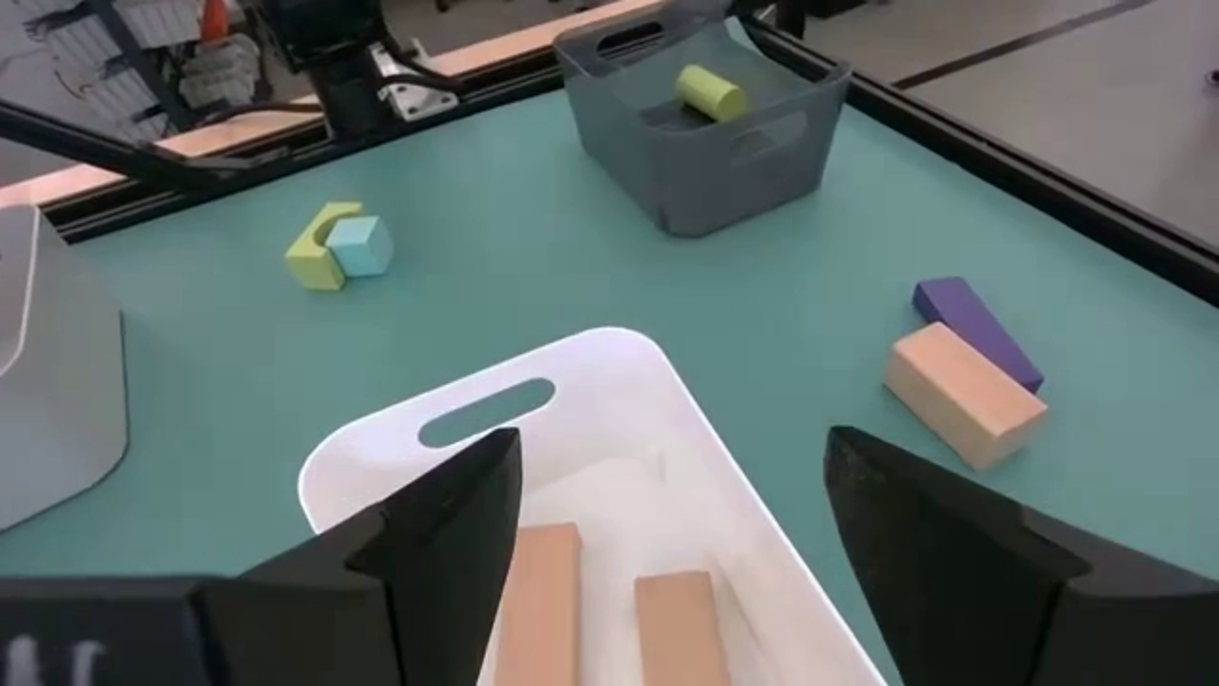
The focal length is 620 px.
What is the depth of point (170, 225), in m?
0.479
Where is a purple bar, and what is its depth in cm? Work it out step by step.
Location: (976, 319)
Endpoints: (918, 282), (1026, 354)
Apparent span = sqrt((1026 - 918)^2 + (354 - 282)^2) = 130 px
Actual span ≈ 6.2 cm
Distance from the camera = focal length * actual span / apparent span = 620 * 6.2 / 130 = 29.6 cm
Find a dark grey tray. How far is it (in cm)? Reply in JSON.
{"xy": [703, 140], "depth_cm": 34.1}
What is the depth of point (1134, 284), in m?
0.326
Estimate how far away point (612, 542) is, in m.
0.263
